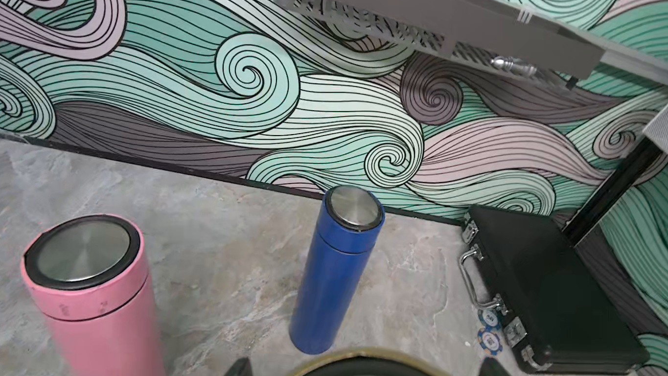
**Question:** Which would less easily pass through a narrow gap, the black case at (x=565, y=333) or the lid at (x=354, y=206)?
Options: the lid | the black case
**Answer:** the black case

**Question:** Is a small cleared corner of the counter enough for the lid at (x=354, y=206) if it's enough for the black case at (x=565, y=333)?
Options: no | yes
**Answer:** yes

